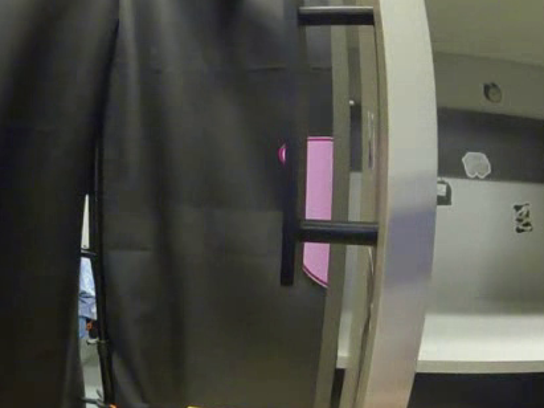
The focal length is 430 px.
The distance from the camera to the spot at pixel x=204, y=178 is 738 millimetres.
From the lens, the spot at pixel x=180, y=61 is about 729 millimetres away.
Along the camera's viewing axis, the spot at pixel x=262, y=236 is 729 millimetres out.
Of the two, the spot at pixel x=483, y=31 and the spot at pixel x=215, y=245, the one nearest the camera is the spot at pixel x=483, y=31.
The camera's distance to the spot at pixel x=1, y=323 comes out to 476 millimetres.
